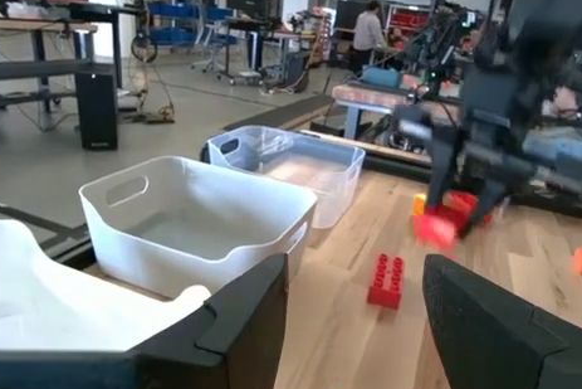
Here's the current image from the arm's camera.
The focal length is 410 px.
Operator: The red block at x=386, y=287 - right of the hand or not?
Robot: yep
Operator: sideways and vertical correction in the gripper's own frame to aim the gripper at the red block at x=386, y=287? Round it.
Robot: 0.05 m to the right, 0.16 m down
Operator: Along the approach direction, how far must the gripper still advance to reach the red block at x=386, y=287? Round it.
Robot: about 0.25 m
